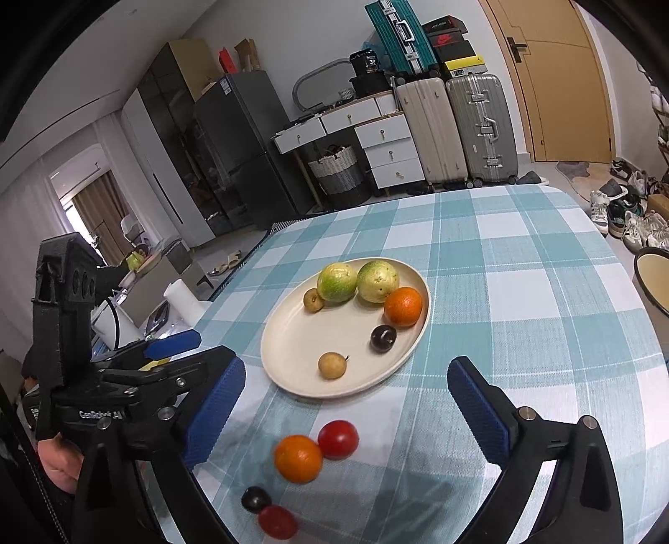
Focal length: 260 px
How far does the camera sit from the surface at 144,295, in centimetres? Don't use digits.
ninety-six centimetres
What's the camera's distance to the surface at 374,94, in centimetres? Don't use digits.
one hundred twenty-five centimetres
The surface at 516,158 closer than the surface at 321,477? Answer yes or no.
no
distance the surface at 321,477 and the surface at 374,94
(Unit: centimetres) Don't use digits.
one hundred seventy-six centimetres
